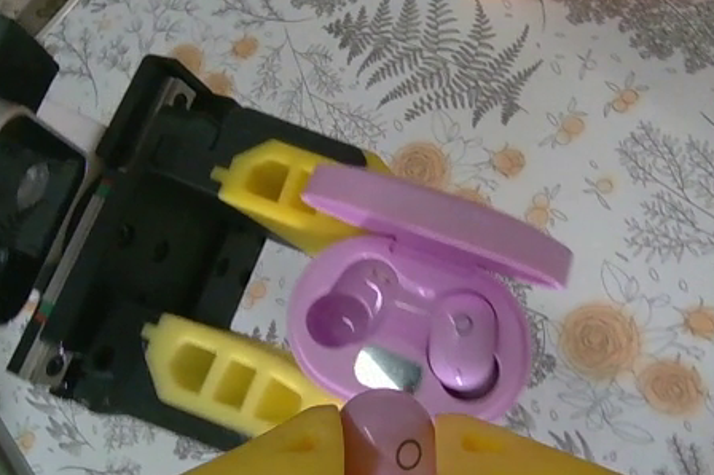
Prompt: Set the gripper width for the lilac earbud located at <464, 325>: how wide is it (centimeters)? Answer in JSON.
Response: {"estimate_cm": 1.5}

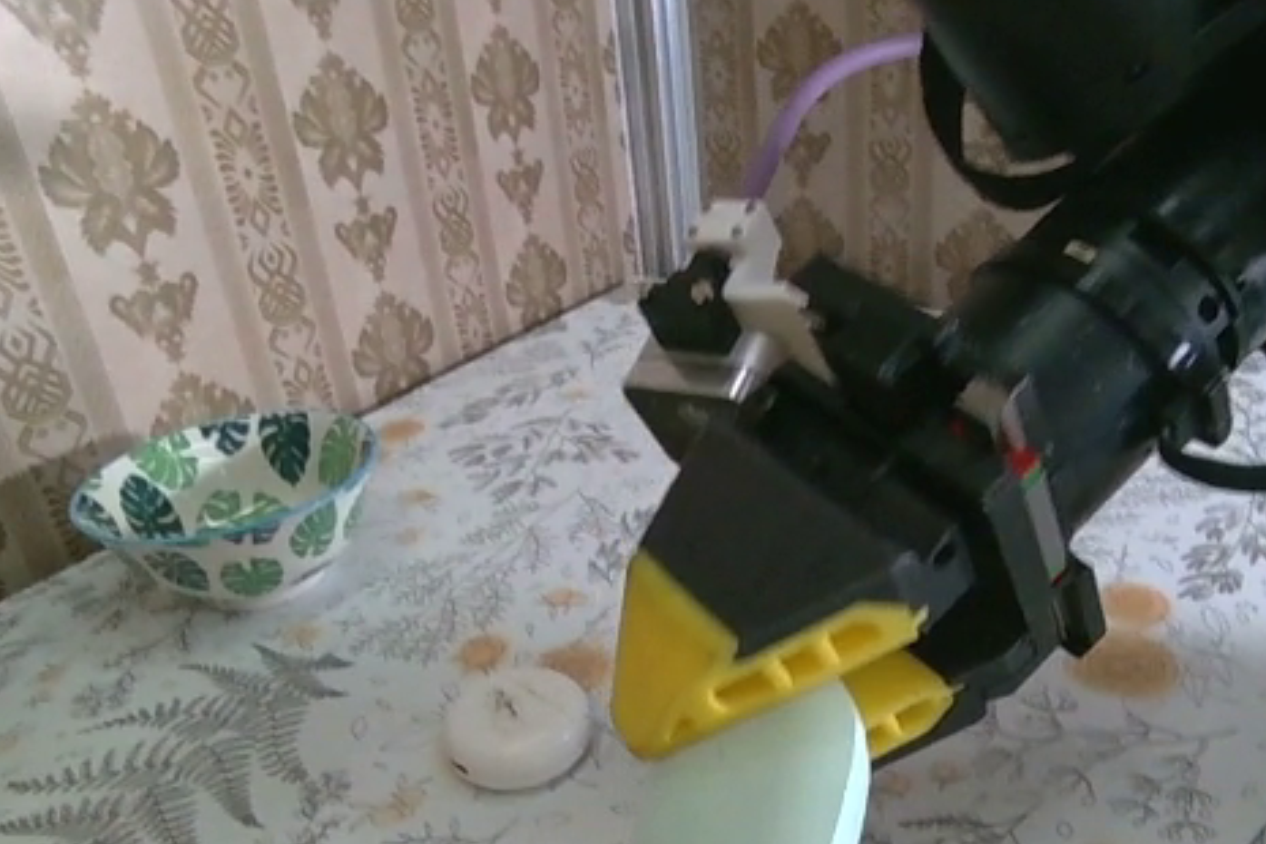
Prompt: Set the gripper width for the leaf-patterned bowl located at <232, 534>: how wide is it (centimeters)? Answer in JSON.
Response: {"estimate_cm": 11.4}

